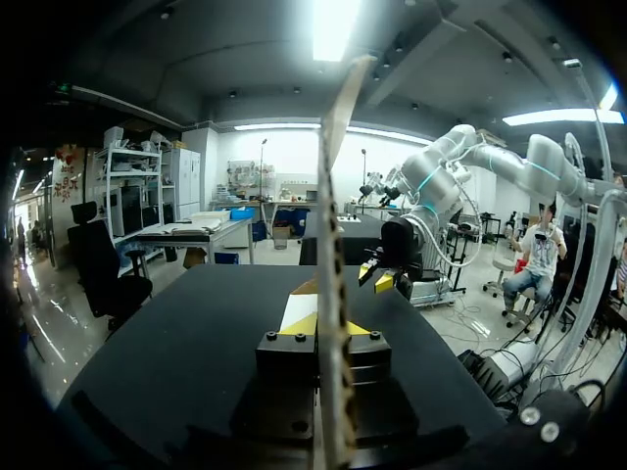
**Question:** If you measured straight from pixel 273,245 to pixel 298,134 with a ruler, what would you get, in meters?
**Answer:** 2.679 m

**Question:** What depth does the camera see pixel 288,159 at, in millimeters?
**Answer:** That's 4474 mm.

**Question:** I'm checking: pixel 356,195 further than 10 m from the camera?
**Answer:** no

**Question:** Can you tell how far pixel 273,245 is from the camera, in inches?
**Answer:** Roughly 148.4 in from the viewpoint.

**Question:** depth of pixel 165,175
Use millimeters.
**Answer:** Depth: 2734 mm.

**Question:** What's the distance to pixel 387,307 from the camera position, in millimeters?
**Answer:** 471 mm.

